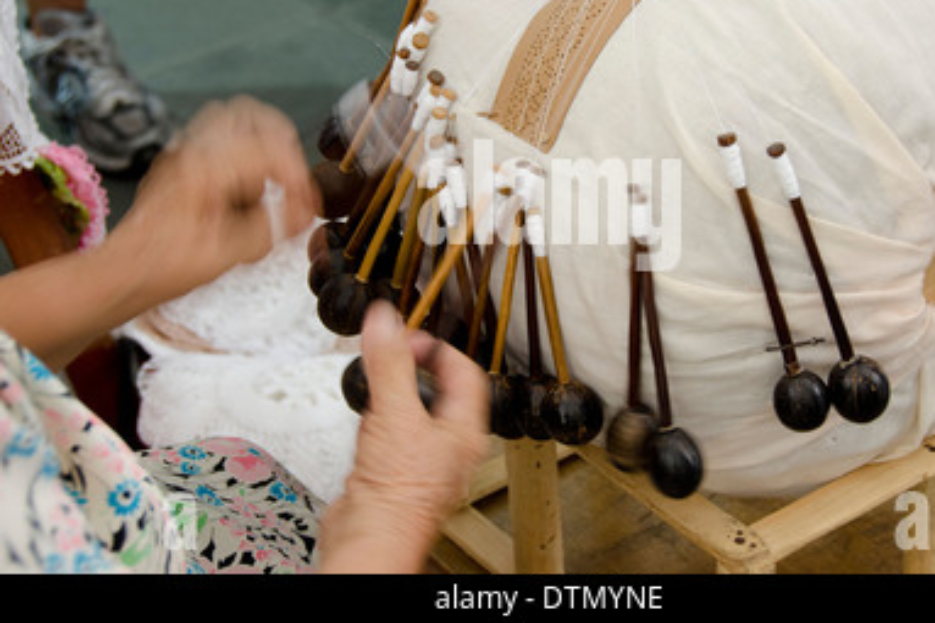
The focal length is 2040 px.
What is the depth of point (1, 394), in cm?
93.3
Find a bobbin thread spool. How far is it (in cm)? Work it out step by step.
Position in the image: (794, 379)
Edge pixels: (726, 133), (809, 431)
Size in pixels = √((809 - 726)² + (431 - 133)²) = 309 px
Actual size ≈ 16.0 cm
Distance = focal length · actual size / size in pixels = 2040 · 16.0 / 309 = 105.6 cm
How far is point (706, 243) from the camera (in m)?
1.060
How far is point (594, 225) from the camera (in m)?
1.069
